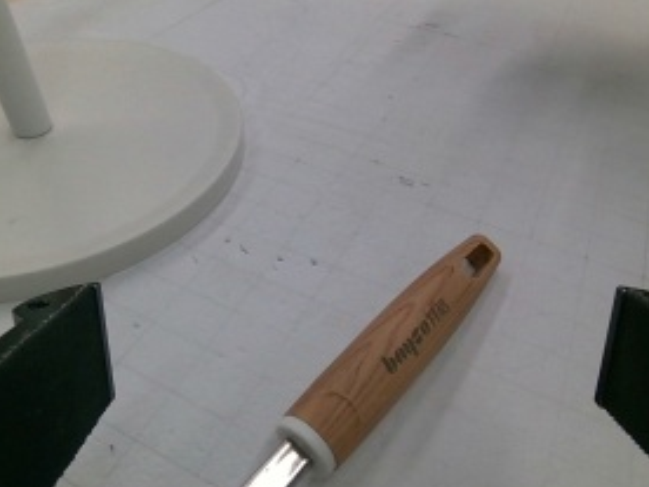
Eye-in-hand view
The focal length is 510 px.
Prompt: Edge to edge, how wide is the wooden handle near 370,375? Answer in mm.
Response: Close to 22 millimeters.

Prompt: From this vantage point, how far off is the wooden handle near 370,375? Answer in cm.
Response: Roughly 16 centimeters.

